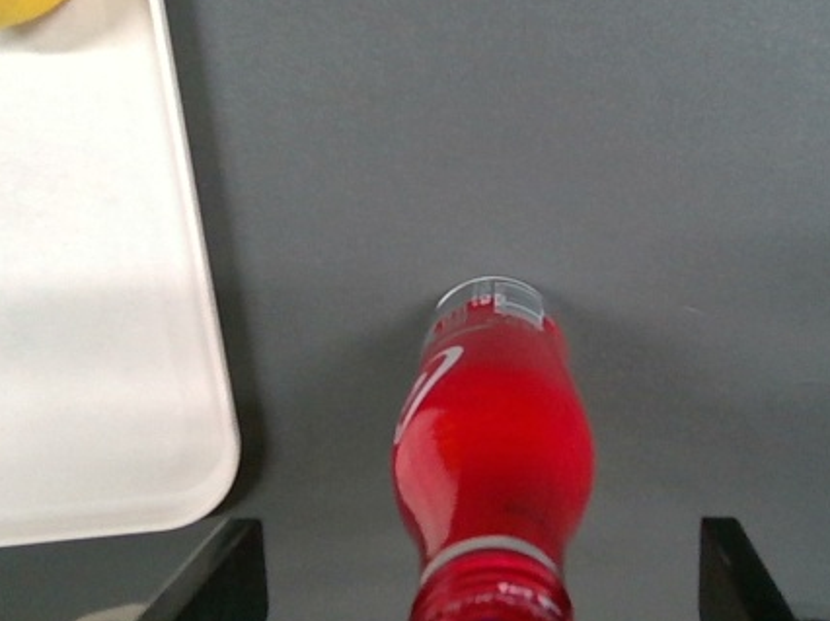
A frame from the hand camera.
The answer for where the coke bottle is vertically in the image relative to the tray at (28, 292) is down.
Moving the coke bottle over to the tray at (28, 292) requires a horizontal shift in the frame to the left.
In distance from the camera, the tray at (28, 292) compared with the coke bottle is farther.
